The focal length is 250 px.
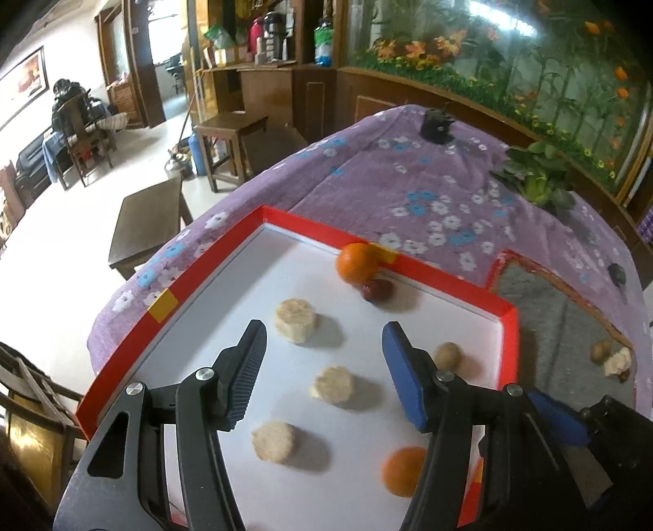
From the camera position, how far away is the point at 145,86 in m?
1.999

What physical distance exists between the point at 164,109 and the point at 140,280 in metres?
3.981

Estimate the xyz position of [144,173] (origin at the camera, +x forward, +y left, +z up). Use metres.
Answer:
(1.687, 1.568, 0.820)

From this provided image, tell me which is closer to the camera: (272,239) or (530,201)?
(272,239)

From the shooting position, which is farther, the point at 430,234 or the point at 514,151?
the point at 514,151

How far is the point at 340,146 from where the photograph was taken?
1.191 ft

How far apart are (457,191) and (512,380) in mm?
285

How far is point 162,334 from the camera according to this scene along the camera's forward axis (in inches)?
6.58

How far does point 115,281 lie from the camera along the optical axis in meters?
1.020

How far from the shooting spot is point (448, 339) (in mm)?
182

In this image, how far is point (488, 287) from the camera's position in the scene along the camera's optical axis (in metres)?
0.221

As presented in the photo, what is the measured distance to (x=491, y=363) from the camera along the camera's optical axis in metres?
0.166

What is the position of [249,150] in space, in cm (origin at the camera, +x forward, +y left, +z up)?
(100.5, 33.0, 51.9)

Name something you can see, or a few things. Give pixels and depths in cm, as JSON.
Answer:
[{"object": "pale round banana slices", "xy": [333, 384], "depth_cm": 14.1}, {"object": "red-rimmed white tray", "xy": [211, 254], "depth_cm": 20.3}]

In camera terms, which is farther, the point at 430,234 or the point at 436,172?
the point at 436,172

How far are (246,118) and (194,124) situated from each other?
884 mm

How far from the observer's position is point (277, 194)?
28.7 centimetres

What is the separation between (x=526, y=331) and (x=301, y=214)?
277mm
